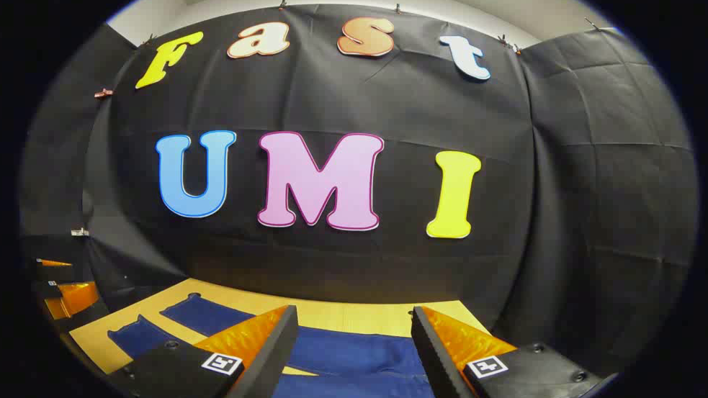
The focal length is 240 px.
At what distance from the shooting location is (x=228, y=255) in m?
0.654

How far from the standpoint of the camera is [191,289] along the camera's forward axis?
60.5cm

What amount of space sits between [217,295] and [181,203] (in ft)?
1.217

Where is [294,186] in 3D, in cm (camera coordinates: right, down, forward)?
(-16.7, -4.0, 62.9)

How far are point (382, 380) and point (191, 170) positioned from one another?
2.707 feet

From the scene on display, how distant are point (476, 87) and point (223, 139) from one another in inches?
34.65

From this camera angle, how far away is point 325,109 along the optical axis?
24.93 inches

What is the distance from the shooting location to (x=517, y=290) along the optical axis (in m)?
0.704

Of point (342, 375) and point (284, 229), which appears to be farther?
point (284, 229)

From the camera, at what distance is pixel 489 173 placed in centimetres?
67.5

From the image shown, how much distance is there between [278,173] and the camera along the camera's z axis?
2.048 ft

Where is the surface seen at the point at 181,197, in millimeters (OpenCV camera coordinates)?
(-569, -14, 606)

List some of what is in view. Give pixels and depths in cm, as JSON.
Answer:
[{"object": "jeans", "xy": [355, 371], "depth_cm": 34.5}, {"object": "cuffs", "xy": [189, 305], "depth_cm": 49.5}]

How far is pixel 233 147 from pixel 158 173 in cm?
33.0

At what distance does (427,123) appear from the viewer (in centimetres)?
65.1

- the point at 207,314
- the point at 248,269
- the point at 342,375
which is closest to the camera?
the point at 342,375

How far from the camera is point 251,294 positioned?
0.677 metres

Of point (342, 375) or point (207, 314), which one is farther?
point (207, 314)
